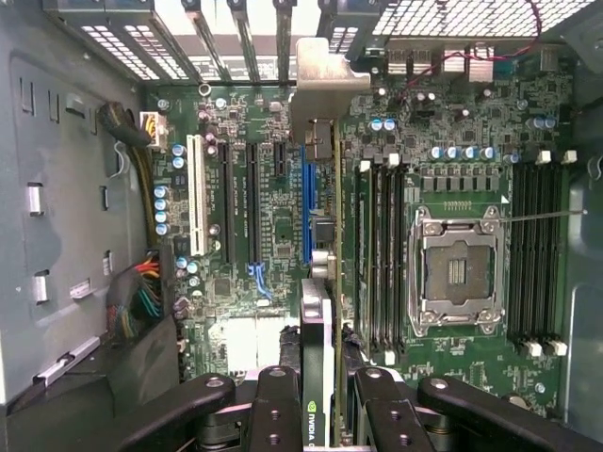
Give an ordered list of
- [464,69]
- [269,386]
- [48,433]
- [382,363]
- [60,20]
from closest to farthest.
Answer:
1. [269,386]
2. [48,433]
3. [60,20]
4. [464,69]
5. [382,363]

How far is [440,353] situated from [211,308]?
0.610 ft

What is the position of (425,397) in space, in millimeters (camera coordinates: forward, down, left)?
(95, 43, -32)

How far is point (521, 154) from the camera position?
284 millimetres

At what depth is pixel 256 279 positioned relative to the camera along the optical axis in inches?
11.08

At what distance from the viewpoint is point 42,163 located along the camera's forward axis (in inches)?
6.43

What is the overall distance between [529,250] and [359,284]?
0.449 ft

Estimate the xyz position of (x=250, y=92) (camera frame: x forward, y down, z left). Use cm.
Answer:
(27.4, -10.2, 3.7)

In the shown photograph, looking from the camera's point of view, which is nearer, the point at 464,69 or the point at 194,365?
the point at 464,69

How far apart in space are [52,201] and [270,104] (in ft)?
0.528

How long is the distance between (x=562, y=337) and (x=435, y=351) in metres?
0.104

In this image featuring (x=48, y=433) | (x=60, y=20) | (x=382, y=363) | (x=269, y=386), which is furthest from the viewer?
(x=382, y=363)

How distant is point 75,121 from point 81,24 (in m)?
0.046

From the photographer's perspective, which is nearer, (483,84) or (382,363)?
(483,84)

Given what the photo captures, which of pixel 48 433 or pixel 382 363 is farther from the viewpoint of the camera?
pixel 382 363

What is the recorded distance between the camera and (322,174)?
28.0 centimetres

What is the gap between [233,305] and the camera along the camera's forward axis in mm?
286

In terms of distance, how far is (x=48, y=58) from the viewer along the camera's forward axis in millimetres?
168

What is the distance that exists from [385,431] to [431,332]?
0.238m

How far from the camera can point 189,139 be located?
26.1cm

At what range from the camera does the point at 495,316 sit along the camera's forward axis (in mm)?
293

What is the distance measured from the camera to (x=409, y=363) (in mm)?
297

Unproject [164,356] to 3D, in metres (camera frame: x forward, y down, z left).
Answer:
(0.239, 0.082, 0.088)
